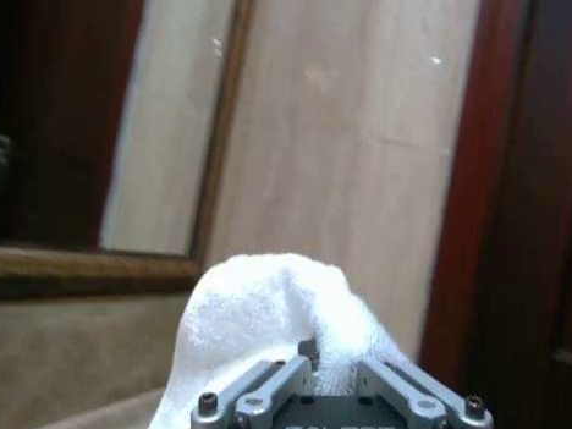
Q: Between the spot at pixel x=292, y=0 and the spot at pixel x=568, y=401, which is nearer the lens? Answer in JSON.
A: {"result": "spot at pixel x=568, y=401"}
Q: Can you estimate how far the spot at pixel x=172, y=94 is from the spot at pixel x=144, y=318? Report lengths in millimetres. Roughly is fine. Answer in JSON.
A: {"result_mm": 472}
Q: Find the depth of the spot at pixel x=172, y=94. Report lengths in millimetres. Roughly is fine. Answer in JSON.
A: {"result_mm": 942}
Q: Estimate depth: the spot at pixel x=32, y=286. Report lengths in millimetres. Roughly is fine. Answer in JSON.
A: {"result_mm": 464}
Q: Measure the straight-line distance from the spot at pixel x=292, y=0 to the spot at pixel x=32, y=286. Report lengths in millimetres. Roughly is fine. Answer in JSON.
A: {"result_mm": 627}
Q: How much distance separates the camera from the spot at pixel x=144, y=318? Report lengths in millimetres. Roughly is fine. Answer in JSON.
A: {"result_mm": 604}
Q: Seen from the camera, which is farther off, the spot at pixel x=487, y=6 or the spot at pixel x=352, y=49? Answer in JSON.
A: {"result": "spot at pixel x=352, y=49"}
